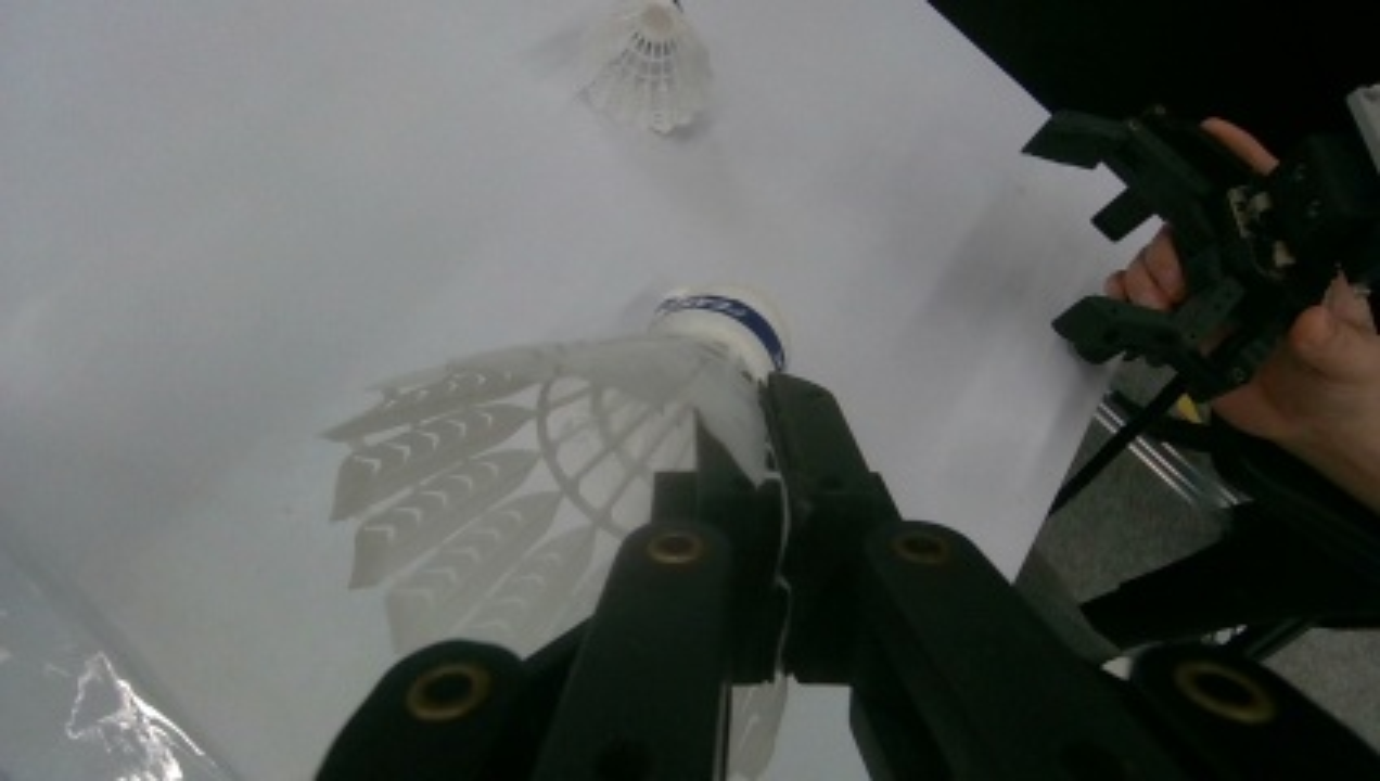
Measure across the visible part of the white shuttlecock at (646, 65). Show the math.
Real size ~ 6.2 cm
Edge pixels: (589, 61), (709, 70)
Size in the image = sqrt((709 - 589)**2 + (70 - 61)**2) = 120 px
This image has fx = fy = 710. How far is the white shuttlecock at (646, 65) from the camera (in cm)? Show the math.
Distance = focal length * real size / size in the image = 710 * 6.2 / 120 = 36.7 cm
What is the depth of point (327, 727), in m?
0.228
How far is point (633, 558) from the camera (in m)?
0.070
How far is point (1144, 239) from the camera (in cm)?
47.3
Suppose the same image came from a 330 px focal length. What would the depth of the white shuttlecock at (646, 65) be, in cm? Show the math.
Distance = focal length * real size / size in the image = 330 * 6.2 / 120 = 17.1 cm
